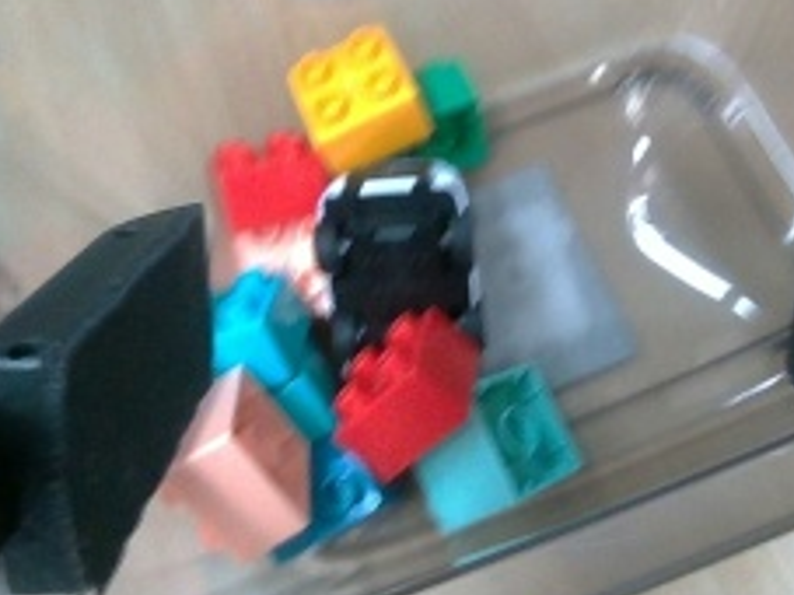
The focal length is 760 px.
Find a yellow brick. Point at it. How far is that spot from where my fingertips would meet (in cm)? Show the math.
Where the fingertips would meet: pixel (485, 259), depth ≈ 11.2 cm
Yellow brick: pixel (351, 85), depth ≈ 21.7 cm
Forward = object depth − fingertip depth = 21.7 − 11.2 = 10.5 cm
Right of the fingertips ≈ -3.0 cm
Down from the fingertips ≈ -4.3 cm
Distance = √(forward² + right² + down²) = √(10.5² + (-3.0)² + (-4.3)²) = 11.7 cm
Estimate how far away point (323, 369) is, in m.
0.212
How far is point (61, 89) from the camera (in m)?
0.297
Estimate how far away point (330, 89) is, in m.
0.218
